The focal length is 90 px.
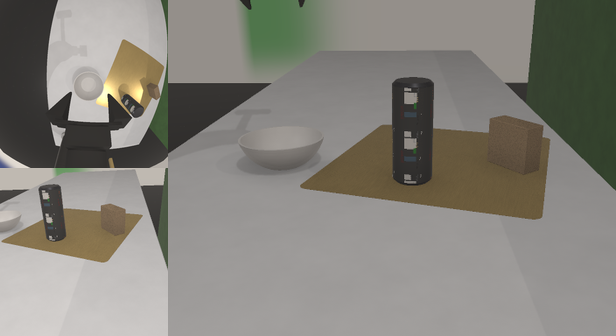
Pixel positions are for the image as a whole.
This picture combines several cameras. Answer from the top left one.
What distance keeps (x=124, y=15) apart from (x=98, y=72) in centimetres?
31.6

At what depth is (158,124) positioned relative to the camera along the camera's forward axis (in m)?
0.560

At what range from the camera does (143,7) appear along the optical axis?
0.265m

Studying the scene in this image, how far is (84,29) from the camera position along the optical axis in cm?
32.7

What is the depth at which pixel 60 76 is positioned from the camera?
0.383 m

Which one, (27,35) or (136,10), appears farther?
(27,35)

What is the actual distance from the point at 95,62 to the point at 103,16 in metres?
0.223

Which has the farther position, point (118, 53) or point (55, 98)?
point (55, 98)

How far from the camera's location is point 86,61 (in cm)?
36.2

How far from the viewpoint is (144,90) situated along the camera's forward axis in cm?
38.1

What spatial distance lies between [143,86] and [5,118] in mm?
2568

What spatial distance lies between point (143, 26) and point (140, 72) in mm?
240

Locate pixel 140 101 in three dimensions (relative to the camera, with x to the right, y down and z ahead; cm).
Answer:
(30.3, 9.7, 39.7)

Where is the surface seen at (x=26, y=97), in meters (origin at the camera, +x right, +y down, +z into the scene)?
(-0.944, 0.236, 1.207)

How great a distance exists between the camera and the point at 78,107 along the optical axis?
41.8 cm

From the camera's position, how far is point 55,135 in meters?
0.480
